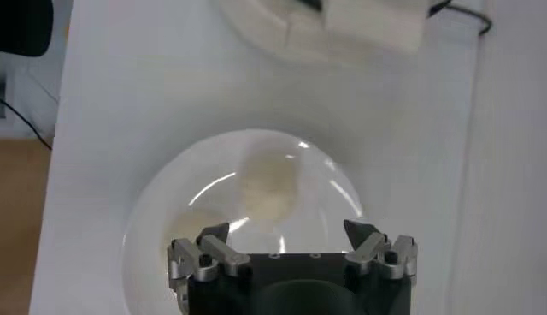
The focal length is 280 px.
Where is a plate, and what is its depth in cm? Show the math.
Position in the image: (253, 178)
Opposite edges: (123, 253), (340, 170)
Span in pixels = √((340 − 123)² + (253 − 170)²) = 232 px
Real span ≈ 28.3 cm
Distance from the camera = focal length × real span / span in pixels = 280 × 28.3 / 232 = 34.2 cm
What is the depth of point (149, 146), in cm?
33.7
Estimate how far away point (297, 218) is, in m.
0.384
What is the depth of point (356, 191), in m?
0.413
